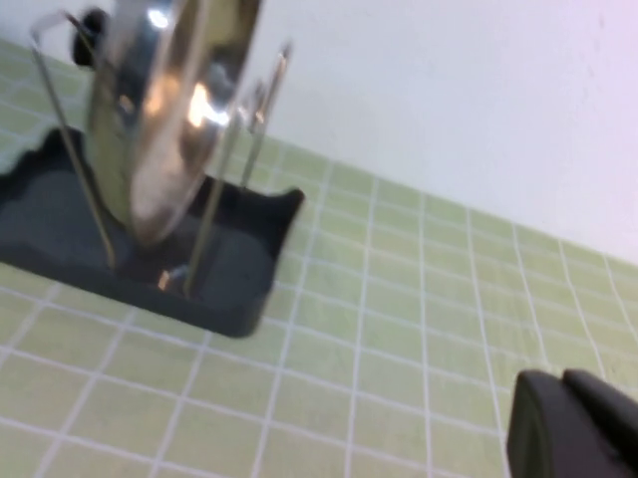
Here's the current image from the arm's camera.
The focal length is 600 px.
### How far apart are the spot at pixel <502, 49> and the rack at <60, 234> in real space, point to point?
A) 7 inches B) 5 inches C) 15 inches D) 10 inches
C) 15 inches

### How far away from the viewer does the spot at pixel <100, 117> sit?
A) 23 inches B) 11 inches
B) 11 inches

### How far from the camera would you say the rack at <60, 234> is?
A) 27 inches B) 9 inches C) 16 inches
C) 16 inches

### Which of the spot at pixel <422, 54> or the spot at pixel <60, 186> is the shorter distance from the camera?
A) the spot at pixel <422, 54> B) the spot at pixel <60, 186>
B) the spot at pixel <60, 186>

